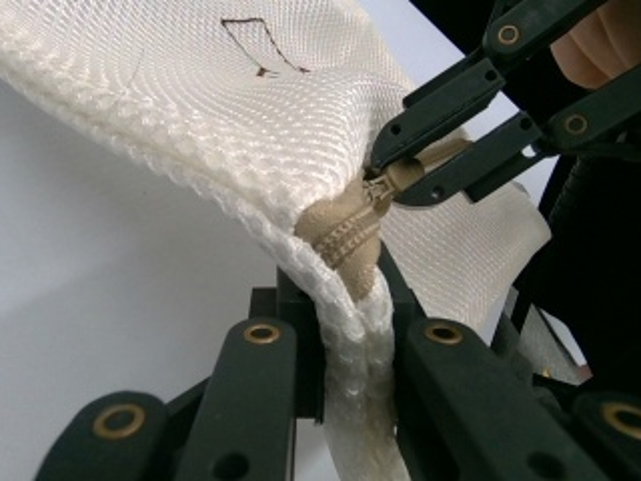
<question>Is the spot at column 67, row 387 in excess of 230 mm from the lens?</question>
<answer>No</answer>
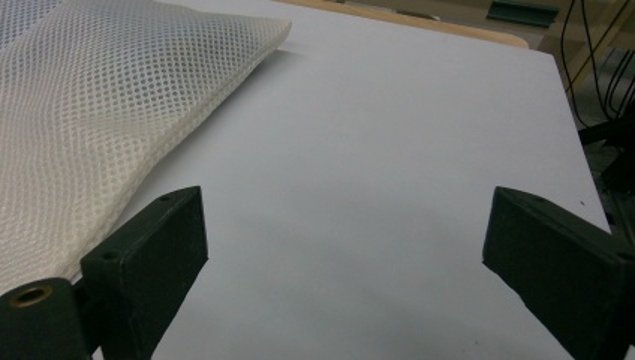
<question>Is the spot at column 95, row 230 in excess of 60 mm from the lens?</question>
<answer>Yes</answer>
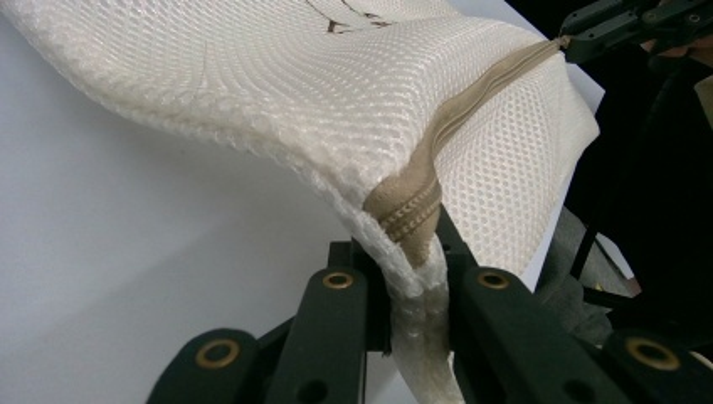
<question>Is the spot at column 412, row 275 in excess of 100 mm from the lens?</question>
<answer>No</answer>
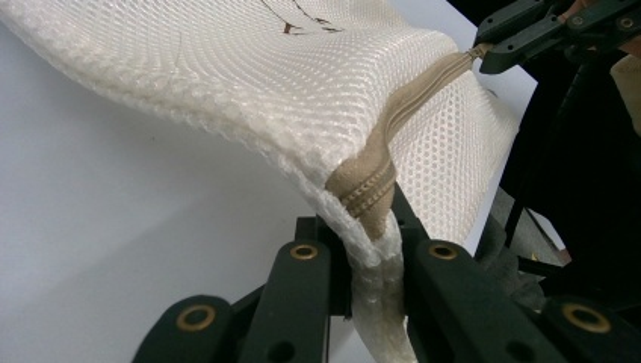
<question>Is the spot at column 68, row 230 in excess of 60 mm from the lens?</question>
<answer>Yes</answer>
